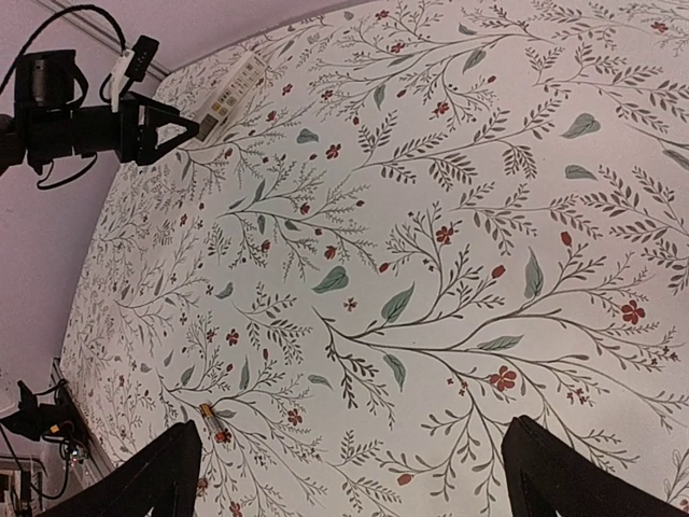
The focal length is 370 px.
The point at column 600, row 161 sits 203mm from the camera.
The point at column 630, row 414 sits 154mm from the camera.
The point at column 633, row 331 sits 167mm from the camera.
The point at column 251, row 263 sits 349mm from the camera.
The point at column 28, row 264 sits 584mm from the camera.
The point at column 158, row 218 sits 492mm from the camera.
